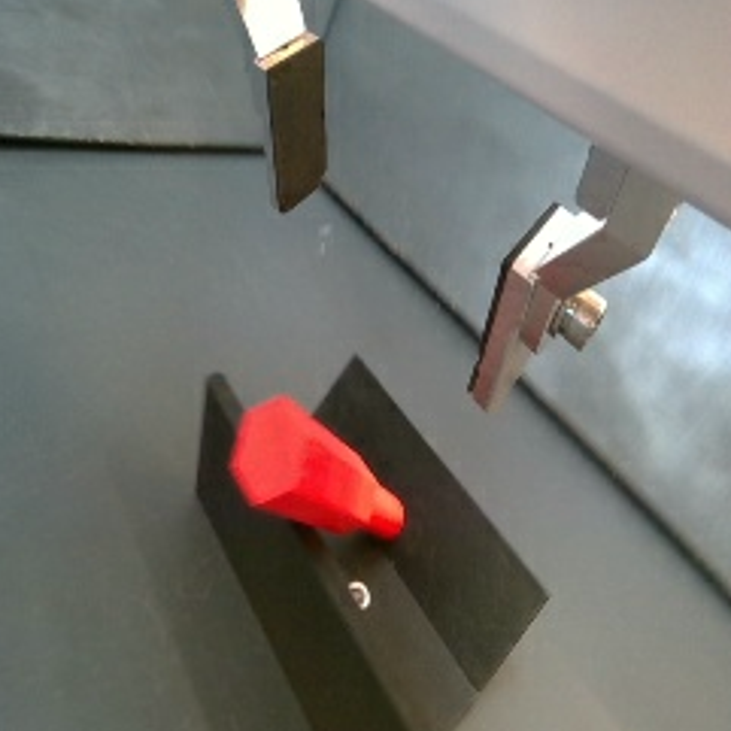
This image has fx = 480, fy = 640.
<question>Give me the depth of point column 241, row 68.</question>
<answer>0.456m</answer>
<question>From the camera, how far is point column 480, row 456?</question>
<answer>0.285m</answer>
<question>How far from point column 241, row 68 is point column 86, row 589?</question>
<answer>0.401m</answer>
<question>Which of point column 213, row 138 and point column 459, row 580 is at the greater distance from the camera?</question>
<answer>point column 213, row 138</answer>
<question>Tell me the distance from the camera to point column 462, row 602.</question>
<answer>0.191m</answer>
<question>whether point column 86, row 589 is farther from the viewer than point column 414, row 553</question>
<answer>no</answer>
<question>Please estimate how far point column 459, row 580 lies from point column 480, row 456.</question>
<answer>0.099m</answer>
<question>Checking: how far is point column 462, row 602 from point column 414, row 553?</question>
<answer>0.025m</answer>
